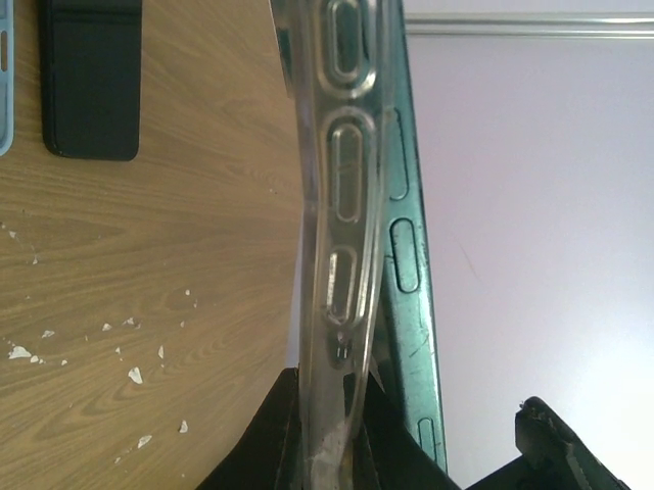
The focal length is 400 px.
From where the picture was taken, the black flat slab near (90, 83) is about 24.7 cm away.
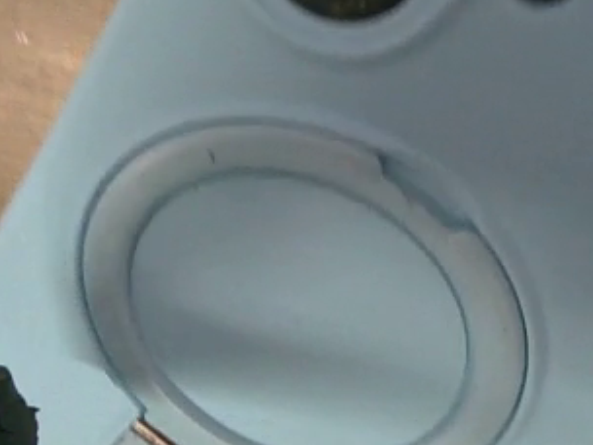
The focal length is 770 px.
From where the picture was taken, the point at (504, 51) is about 7.8 cm away.
